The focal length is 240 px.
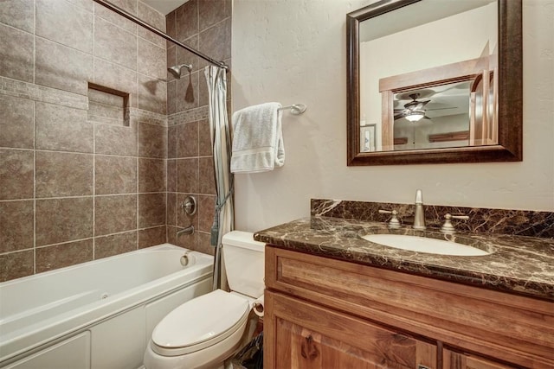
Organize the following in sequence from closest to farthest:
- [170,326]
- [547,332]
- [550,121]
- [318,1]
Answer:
[547,332] < [550,121] < [170,326] < [318,1]

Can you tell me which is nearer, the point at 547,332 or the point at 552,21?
the point at 547,332

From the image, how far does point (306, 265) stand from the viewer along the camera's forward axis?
2.67ft

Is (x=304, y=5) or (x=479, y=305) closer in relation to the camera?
(x=479, y=305)

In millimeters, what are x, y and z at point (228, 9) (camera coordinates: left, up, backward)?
(348, 1265, -1722)

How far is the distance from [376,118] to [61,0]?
2.15 meters

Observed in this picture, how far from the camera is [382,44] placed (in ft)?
3.85

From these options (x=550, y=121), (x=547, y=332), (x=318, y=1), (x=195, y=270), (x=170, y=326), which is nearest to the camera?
(x=547, y=332)

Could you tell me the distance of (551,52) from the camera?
33.7 inches

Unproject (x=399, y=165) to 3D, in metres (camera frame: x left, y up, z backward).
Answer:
(-0.58, 0.09, -1.12)

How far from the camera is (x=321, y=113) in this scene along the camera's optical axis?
1.32m

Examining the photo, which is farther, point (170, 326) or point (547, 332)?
point (170, 326)

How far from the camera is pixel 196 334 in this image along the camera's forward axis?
106 cm

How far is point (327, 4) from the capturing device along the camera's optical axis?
1300 millimetres

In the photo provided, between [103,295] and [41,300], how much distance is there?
1.07ft

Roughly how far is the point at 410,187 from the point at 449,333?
645 millimetres

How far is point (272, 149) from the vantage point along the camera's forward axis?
1.35 meters

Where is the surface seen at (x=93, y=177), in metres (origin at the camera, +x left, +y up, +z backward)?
(1.33, 0.05, -1.73)

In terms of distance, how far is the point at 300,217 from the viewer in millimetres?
1406

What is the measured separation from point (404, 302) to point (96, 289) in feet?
6.53

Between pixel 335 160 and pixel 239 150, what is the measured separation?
582 mm

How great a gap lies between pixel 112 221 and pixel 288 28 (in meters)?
1.86

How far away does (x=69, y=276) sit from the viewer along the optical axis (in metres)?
1.59
